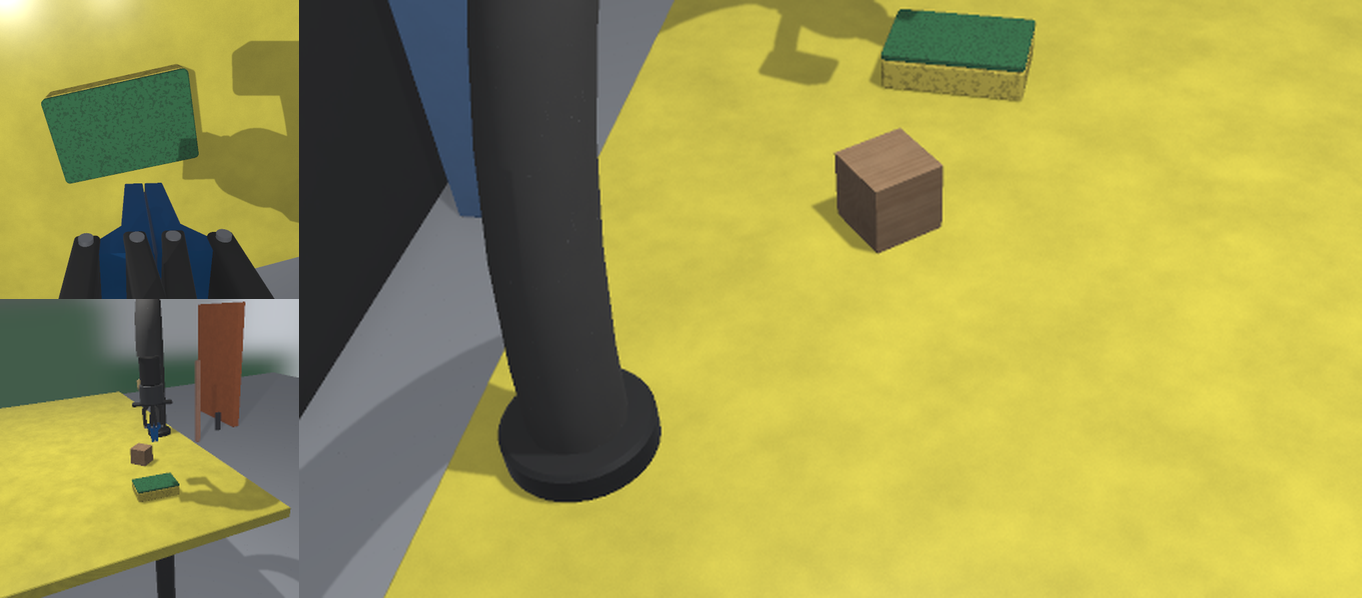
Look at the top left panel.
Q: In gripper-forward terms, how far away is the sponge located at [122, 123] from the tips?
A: 11.5 cm
